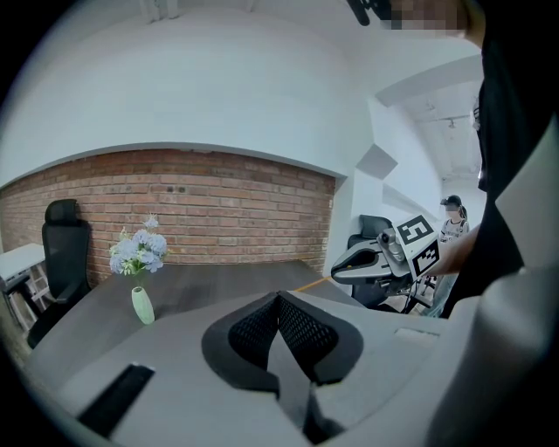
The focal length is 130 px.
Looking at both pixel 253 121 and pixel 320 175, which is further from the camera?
pixel 320 175

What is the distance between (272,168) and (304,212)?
386 mm

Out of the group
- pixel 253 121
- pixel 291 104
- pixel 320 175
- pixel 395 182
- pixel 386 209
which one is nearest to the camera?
pixel 253 121

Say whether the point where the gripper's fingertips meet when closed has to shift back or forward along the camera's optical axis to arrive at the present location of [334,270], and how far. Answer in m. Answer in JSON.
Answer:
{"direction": "forward", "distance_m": 0.125}

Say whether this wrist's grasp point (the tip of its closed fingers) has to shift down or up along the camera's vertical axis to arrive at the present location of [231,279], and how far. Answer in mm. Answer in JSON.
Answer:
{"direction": "down", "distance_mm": 235}

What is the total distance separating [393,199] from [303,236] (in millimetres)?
1261

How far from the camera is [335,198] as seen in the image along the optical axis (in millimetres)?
1006

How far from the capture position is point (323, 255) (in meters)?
1.079

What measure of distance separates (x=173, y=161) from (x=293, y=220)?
2.789 ft

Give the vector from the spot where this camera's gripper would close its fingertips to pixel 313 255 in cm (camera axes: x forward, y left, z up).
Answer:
(92.6, -26.3, -20.4)

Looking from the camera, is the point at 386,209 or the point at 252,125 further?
the point at 386,209

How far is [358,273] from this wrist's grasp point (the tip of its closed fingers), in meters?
0.161

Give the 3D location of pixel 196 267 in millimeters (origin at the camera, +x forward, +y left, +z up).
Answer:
(682, 487, -259)

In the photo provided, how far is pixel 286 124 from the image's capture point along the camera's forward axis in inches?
26.13

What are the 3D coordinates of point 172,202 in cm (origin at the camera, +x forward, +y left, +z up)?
(62.8, 61.3, 12.5)

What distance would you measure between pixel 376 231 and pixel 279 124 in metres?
0.948

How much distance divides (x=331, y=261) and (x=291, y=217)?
0.507m

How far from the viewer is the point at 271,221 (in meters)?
0.864

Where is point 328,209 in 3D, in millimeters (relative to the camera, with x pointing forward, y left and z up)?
(1030, -399, 113)

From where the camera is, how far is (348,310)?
0.216 feet

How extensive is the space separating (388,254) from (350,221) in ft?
2.462

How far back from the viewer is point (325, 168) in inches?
31.56

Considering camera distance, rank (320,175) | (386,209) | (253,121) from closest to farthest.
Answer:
1. (253,121)
2. (320,175)
3. (386,209)

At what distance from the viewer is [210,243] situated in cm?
74.3

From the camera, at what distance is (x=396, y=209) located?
1347 millimetres

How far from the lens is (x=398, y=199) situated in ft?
4.268

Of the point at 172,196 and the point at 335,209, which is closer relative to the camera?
the point at 172,196
